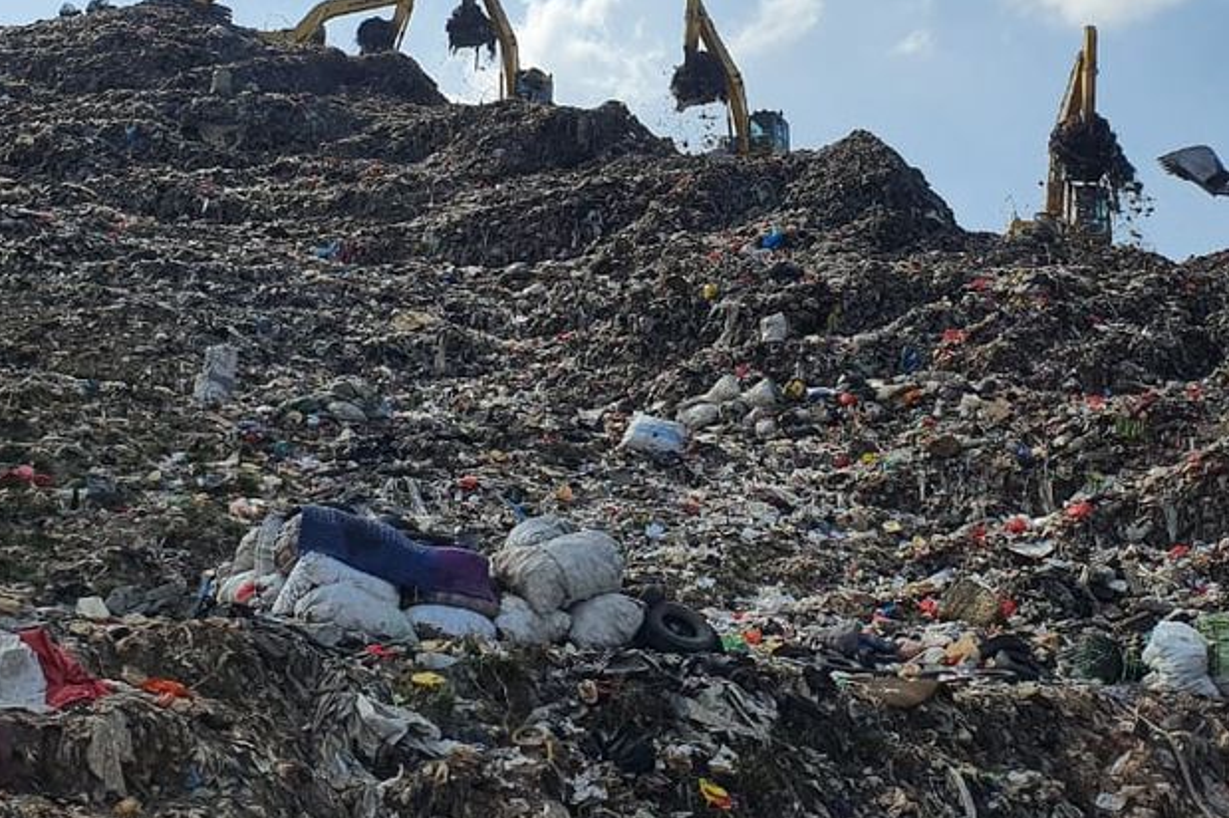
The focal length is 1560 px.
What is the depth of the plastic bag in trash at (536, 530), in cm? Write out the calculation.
Opposite edges: (503, 545), (577, 526)
Physical size ~ 35.5 cm
Apparent size = sqrt((577 - 503)**2 + (545 - 526)**2) = 76 px
Depth = focal length * physical size / apparent size = 1560 * 35.5 / 76 = 728.7 cm
